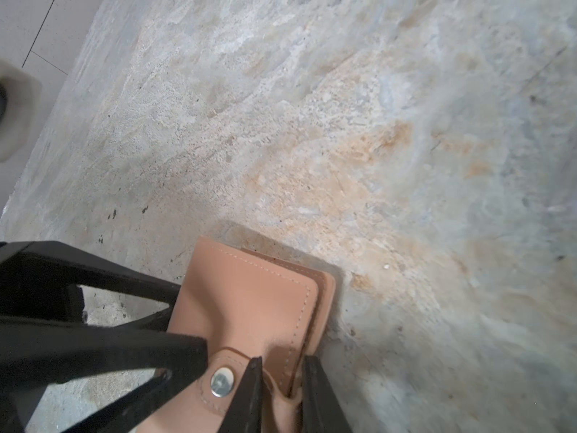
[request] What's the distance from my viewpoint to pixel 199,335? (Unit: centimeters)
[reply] About 11.4 centimeters from the camera.
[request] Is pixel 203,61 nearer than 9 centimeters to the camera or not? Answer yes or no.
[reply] no
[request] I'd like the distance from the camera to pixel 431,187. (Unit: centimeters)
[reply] Estimated at 10.0 centimeters.
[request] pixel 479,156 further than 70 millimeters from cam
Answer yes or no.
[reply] yes
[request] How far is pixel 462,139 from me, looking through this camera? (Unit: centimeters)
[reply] Roughly 10.0 centimeters from the viewpoint.
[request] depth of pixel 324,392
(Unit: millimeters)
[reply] It's 68 millimeters away.
